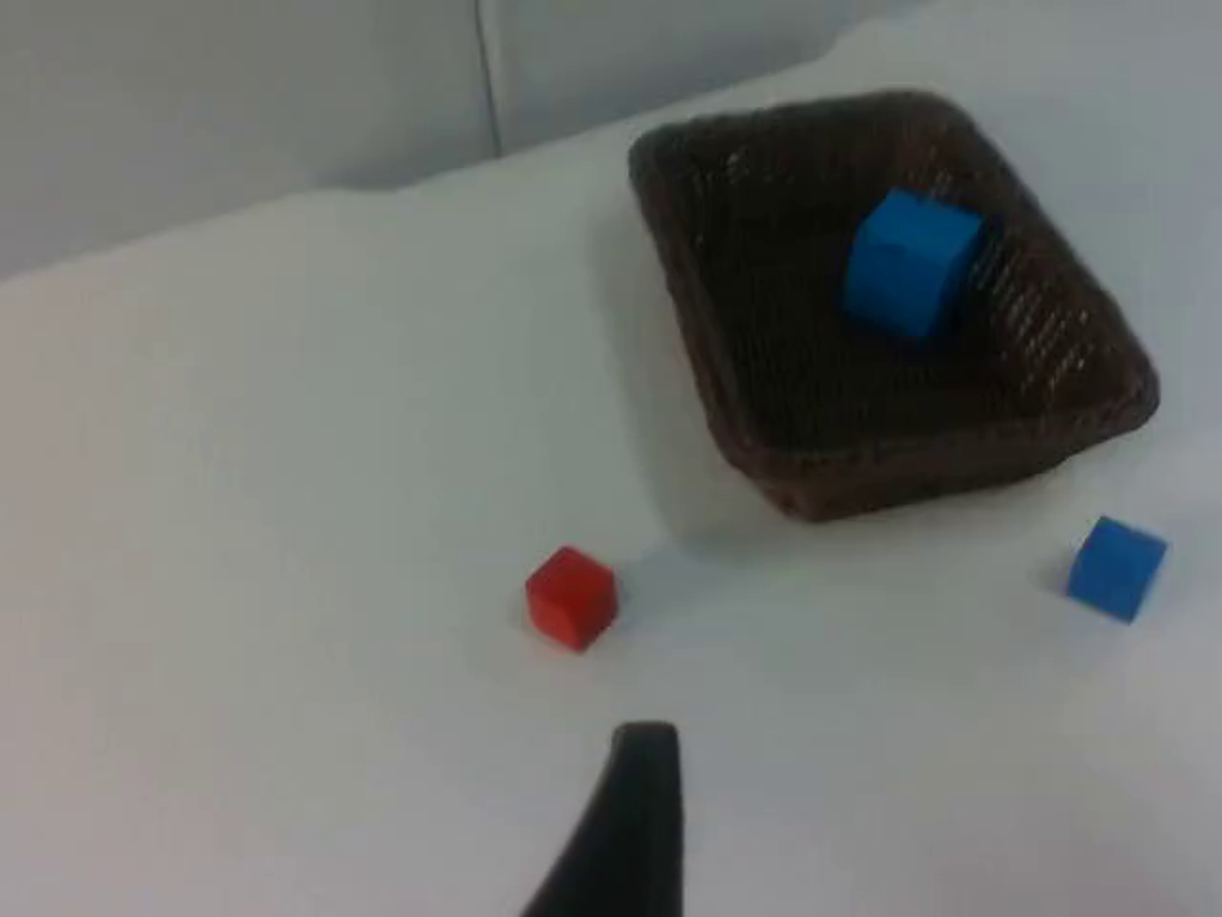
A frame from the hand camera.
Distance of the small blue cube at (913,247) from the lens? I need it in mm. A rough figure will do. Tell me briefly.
The small blue cube at (913,247) sits about 579 millimetres away.
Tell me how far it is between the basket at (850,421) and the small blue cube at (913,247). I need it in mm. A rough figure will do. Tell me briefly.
It comes to 91 millimetres.
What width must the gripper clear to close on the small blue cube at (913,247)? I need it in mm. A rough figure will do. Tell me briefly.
That'd be about 56 millimetres.
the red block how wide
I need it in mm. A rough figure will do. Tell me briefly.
Just about 40 millimetres.
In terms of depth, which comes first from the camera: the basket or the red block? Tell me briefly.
The red block is nearer the lens.
